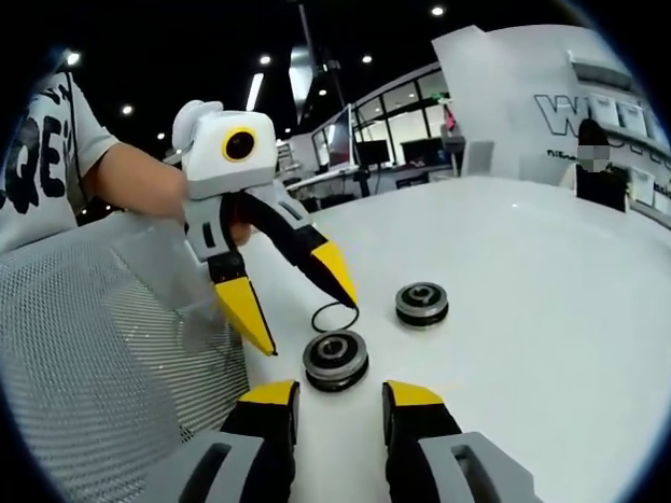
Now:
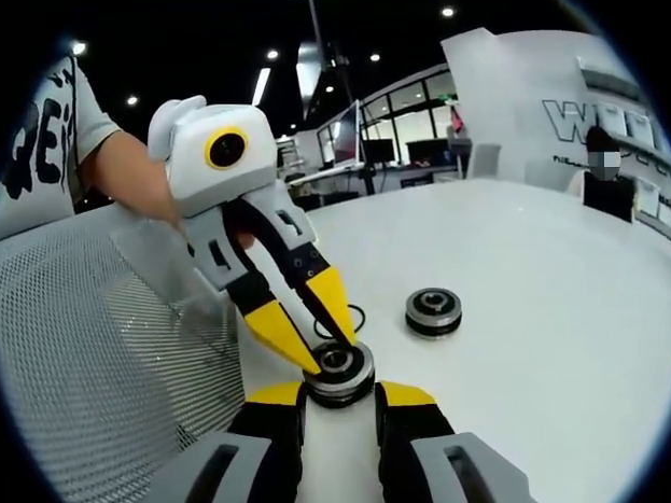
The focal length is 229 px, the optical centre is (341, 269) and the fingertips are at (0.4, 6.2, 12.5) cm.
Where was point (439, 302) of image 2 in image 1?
[426, 294]
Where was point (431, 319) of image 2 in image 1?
[419, 310]
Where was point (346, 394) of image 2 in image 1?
[342, 378]
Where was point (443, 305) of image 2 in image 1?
[429, 297]
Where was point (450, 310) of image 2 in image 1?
[437, 301]
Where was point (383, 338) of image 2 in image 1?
[376, 330]
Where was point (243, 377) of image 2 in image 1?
[250, 382]
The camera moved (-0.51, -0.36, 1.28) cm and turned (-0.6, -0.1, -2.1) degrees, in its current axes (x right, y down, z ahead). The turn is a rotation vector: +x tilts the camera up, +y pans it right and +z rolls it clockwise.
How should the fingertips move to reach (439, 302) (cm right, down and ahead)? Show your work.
Match in image 1: (426, 294)
Lens distortion: too large to triangulate
Depth ≈ 15.4 cm
Right of the camera ≈ 7.2 cm
Down from the camera ≈ 2.4 cm
From the fingertips = (right, down, depth) - fingertips = (7.2, 2.4, 15.4) - (0.4, 6.2, 12.5) = (6.8, -3.8, 2.9) cm
Between the fingers? no
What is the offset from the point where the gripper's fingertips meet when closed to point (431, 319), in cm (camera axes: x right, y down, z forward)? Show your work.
Match in image 1: (419, 310)
Lens distortion: too large to triangulate
Depth ≈ 14.3 cm
Right of the camera ≈ 6.1 cm
Down from the camera ≈ 3.4 cm
From the fingertips = (right, down, depth) - fingertips = (6.1, 3.4, 14.3) - (0.4, 6.2, 12.5) = (5.7, -2.8, 1.8) cm
Between the fingers? no
